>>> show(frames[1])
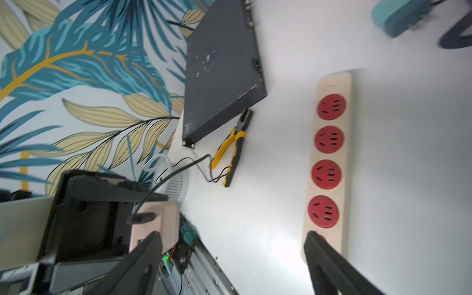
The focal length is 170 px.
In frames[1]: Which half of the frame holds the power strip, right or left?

right

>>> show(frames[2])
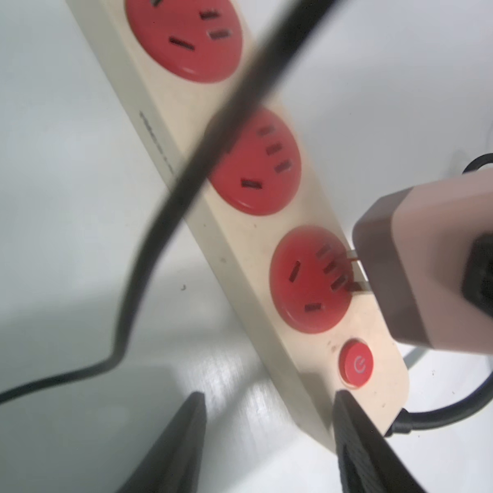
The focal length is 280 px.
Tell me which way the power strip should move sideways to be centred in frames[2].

right

